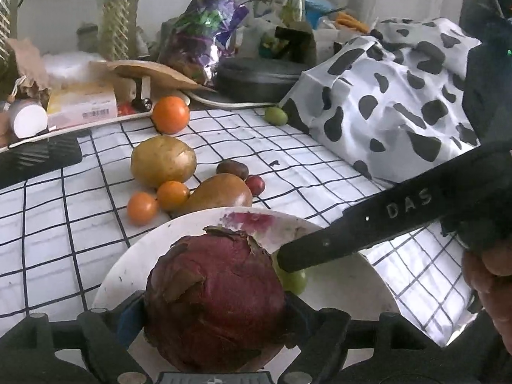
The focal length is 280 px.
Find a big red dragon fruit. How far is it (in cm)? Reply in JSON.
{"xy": [216, 301], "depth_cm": 10.5}
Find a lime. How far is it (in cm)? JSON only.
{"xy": [275, 116], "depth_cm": 41.6}
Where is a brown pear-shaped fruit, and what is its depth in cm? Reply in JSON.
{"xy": [220, 197], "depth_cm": 22.8}
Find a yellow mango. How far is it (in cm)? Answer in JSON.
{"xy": [163, 161], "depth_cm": 24.5}
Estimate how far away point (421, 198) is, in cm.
7.2
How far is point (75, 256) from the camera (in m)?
0.208
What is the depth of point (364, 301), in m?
0.181
